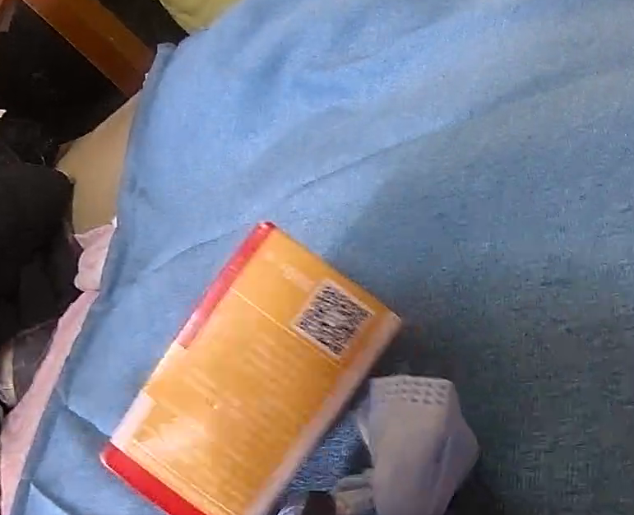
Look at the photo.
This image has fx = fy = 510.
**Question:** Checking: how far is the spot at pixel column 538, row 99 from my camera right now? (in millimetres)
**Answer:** 192mm.

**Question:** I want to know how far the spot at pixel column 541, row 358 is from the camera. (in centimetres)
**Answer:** Looks like 11.9cm.

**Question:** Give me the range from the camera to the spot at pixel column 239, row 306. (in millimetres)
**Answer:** It's 124mm away.

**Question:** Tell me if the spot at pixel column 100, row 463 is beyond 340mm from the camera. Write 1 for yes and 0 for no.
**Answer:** 0

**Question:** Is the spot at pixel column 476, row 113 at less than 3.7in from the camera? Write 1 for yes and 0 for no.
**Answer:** 0

